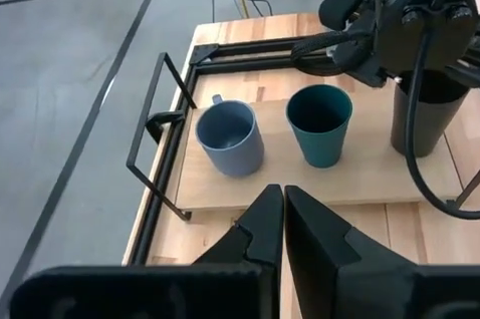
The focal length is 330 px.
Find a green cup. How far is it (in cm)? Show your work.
Pixel: (319, 124)
Edge pixels: (306, 160), (325, 84)
Apparent span = sqrt((325 - 306)**2 + (160 - 84)**2) = 78 px
Physical span ~ 11.1 cm
Distance from the camera = focal length * physical span / apparent span = 330 * 11.1 / 78 = 47.0 cm
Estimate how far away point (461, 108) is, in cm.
53.8
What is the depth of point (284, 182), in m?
0.484
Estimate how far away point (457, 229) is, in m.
0.434
